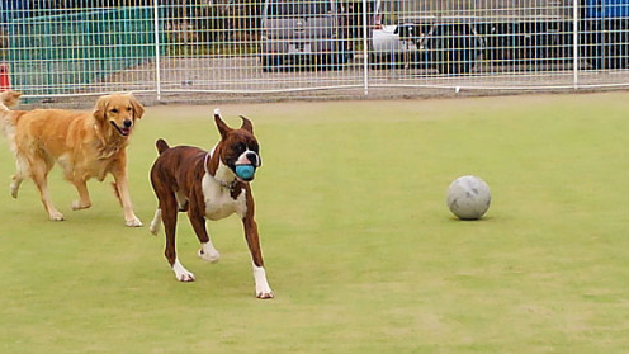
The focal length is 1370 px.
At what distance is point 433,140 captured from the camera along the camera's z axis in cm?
1344

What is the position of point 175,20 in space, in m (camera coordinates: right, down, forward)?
(-1.84, -2.07, 18.13)

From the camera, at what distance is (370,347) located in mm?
5687

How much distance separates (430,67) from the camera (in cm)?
1881

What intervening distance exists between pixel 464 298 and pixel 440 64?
12425 mm

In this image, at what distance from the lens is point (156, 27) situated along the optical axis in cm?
1816

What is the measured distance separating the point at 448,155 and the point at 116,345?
6805 mm

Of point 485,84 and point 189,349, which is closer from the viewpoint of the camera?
point 189,349

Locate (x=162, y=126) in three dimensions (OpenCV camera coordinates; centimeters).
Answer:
(-174, -58, 1569)

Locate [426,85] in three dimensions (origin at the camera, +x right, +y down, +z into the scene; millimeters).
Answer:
(1520, -1240, 18866)

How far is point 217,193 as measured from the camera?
686 centimetres

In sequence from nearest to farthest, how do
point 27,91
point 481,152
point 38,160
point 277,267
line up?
point 277,267, point 38,160, point 481,152, point 27,91

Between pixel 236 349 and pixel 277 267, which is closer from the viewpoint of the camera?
pixel 236 349

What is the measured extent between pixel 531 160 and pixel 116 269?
5.14 meters

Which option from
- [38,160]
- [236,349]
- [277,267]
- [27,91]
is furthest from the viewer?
[27,91]

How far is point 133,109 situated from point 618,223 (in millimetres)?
3179

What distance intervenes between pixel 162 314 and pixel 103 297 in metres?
0.53

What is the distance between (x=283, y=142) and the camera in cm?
1359

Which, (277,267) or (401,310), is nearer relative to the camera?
(401,310)

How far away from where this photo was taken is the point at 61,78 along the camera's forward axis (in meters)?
18.2

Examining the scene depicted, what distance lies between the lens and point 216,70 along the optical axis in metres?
18.5

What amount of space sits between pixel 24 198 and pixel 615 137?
579 cm

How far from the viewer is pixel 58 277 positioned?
733 cm
